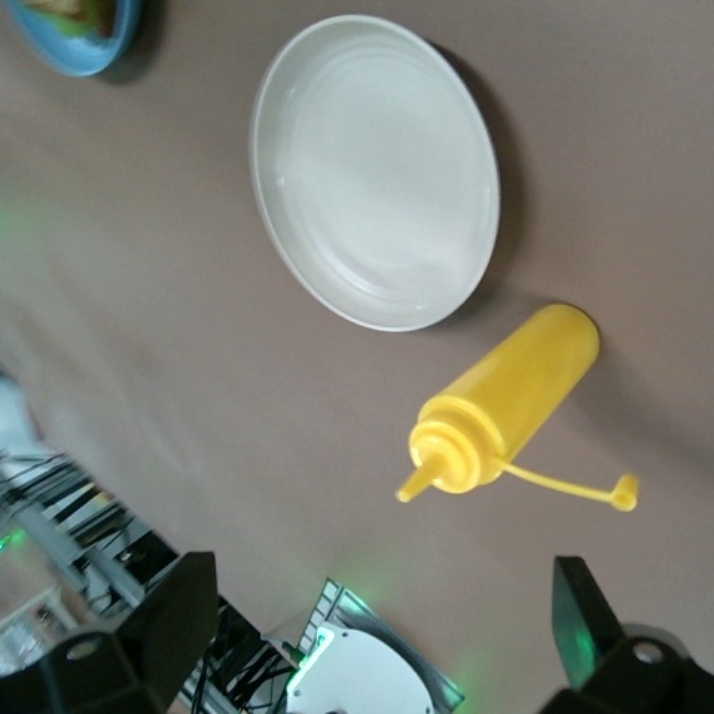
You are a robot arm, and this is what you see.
In the gripper's frame, the cream plate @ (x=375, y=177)'s up/down displacement from the approach line is 156 mm up.
Relative to where the gripper currently aims, the yellow squeeze bottle lies 29 mm to the right and 18 mm up.
The cream plate is positioned to the gripper's left.
The forward offset of the yellow squeeze bottle from the gripper's fingertips along the approach axis is 78 mm.
Along where the gripper points, the separation between its tips and the cream plate is 246 mm.
